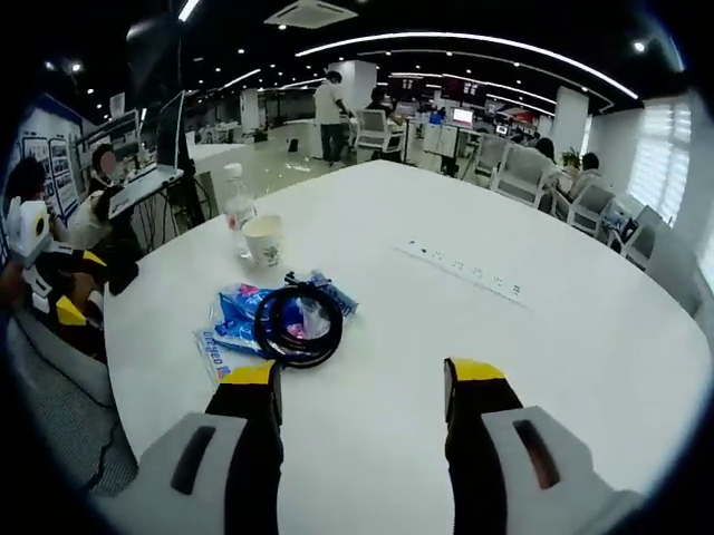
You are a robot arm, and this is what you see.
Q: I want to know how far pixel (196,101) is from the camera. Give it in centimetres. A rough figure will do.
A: about 355 centimetres
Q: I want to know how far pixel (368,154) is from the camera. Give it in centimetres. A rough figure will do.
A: about 327 centimetres
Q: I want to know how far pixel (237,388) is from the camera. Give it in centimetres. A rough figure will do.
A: about 7 centimetres
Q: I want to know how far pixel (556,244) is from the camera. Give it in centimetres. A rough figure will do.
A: about 51 centimetres
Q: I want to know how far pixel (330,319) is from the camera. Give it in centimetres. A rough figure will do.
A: about 28 centimetres
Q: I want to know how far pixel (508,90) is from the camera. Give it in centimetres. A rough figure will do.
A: about 350 centimetres
